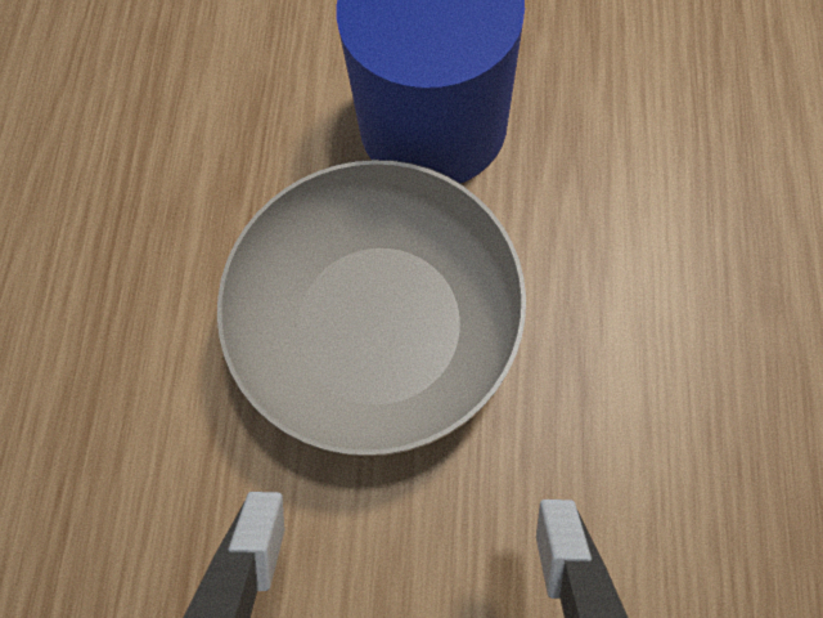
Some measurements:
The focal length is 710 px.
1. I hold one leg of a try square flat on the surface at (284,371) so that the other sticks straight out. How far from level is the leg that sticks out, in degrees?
51°
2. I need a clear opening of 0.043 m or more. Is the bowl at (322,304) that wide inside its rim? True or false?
true
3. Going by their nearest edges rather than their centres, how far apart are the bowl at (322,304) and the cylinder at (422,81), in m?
0.008 m
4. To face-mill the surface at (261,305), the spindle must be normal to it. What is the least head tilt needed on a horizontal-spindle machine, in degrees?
44°
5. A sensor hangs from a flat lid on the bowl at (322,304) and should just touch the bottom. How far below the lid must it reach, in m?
0.024 m
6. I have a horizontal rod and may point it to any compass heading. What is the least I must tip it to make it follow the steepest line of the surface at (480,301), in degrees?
39°
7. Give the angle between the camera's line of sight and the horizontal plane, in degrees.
72°
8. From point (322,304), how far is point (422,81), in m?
0.075 m
